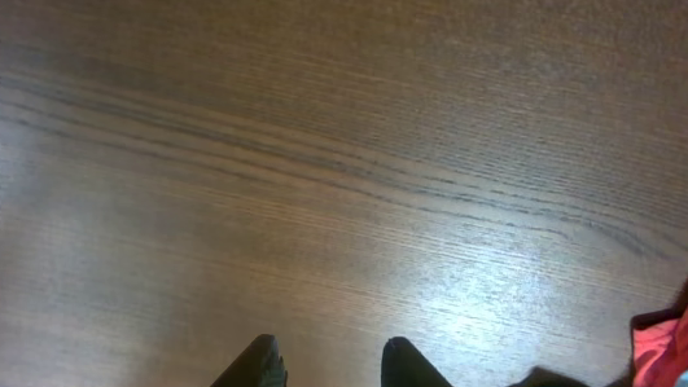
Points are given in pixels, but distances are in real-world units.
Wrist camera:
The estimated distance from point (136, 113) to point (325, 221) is 12.7 cm.
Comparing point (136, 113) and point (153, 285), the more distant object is point (153, 285).
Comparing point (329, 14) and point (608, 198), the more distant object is point (608, 198).
